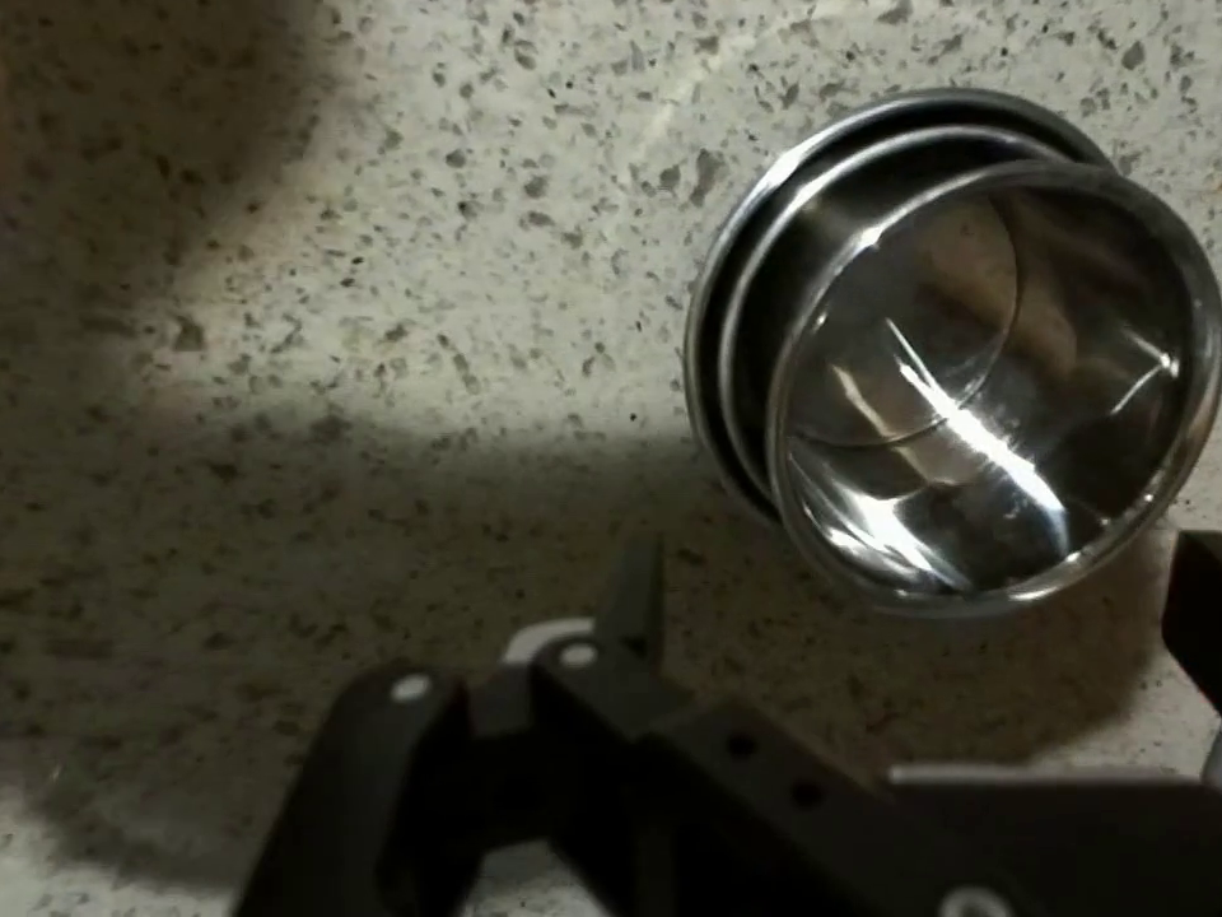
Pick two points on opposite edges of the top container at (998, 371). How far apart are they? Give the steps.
Actual size ≈ 12.3 cm
Opposite edges: (759, 188), (1151, 525)
Size in the image = sqrt((1151 - 759)^2 + (525 - 188)^2) = 517 px
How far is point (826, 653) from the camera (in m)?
0.324
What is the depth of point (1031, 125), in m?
0.235
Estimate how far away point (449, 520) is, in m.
0.272
